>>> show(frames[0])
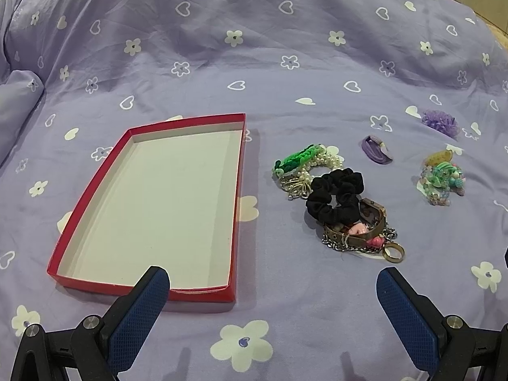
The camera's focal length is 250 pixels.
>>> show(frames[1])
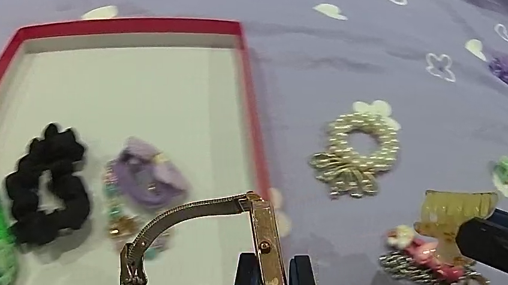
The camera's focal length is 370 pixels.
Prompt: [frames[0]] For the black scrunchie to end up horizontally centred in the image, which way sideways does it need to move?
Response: Left

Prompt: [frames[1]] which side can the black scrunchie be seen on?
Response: Left

